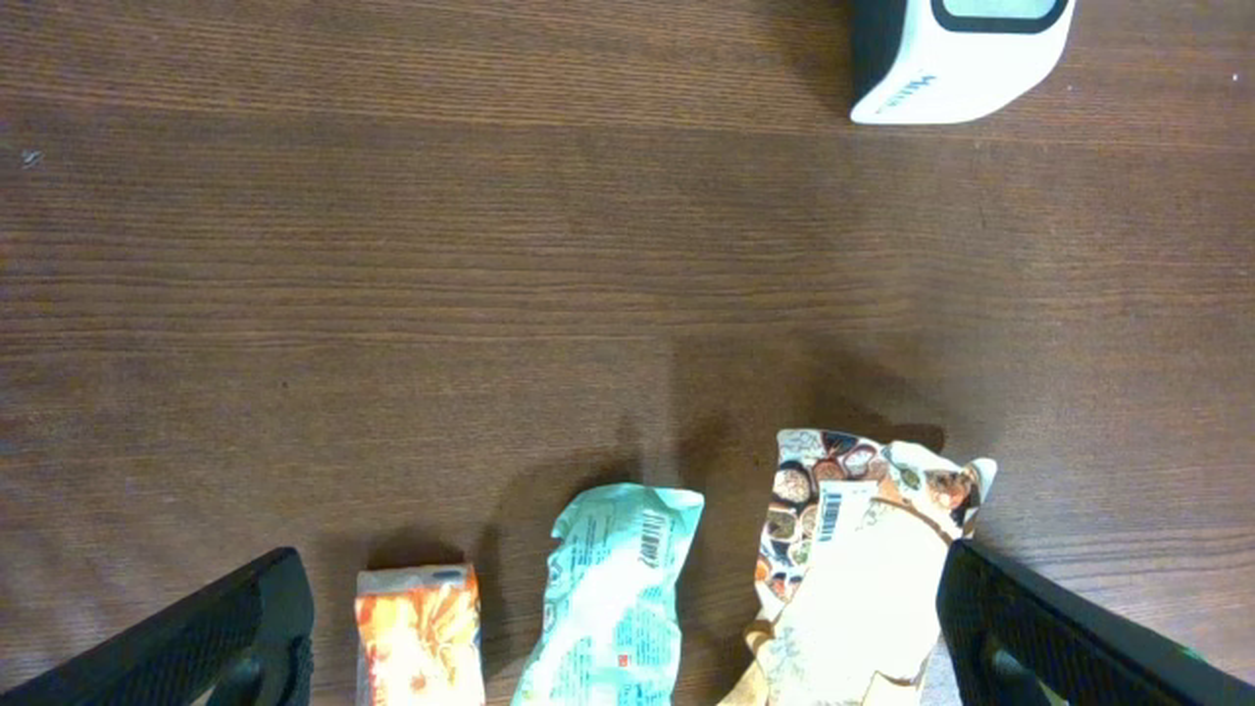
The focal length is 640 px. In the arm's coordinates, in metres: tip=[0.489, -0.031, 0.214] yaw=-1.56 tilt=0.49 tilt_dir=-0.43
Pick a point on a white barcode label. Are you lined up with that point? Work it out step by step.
White barcode label: pixel (652, 520)
Going straight down, the gripper lands at: (527, 416)
Gap right in the image ~ 0.055 m
Gap up in the image ~ -0.044 m
Image right, in the arm's axes = (cos(yaw), sin(yaw)) = (cos(-1.56), sin(-1.56)) = (0.011, -1.000)
Image up, in the arm's axes = (-sin(yaw), cos(yaw)) = (1.000, 0.011)
Move = gap right * image right + gap up * image up = 0.055 * (0.011, -1.000) + (-0.044) * (1.000, 0.011) = (-0.043, -0.055) m
Goal = tip + move = (0.489, -0.031) + (-0.043, -0.055) = (0.446, -0.086) m
Distance to move = sqrt((-0.043)**2 + (-0.055)**2) = 0.070 m
Lined up (within 0.02 m)? 0.070 >= 0.02, so no
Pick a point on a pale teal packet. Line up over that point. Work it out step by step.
Pale teal packet: pixel (602, 659)
Going straight down, the gripper lands at: (527, 416)
Gap right in the image ~ 0.032 m
Gap up in the image ~ -0.106 m
Image right, in the arm's axes = (cos(yaw), sin(yaw)) = (cos(-1.56), sin(-1.56)) = (0.011, -1.000)
Image up, in the arm's axes = (-sin(yaw), cos(yaw)) = (1.000, 0.011)
Move = gap right * image right + gap up * image up = 0.032 * (0.011, -1.000) + (-0.106) * (1.000, 0.011) = (-0.106, -0.033) m
Goal = tip + move = (0.489, -0.031) + (-0.106, -0.033) = (0.383, -0.064) m
Distance to move = sqrt((-0.106)**2 + (-0.033)**2) = 0.111 m
Lined up to begin with (within 0.02 m)? 0.111 >= 0.02, so no
